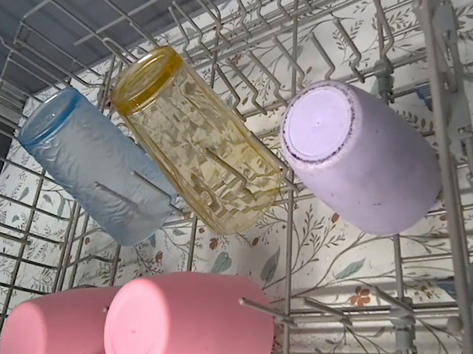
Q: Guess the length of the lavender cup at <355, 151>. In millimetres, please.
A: around 112 mm
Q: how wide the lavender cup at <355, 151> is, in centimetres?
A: Maybe 6.4 cm.
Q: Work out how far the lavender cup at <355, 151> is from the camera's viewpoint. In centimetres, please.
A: The depth is 23.8 cm.
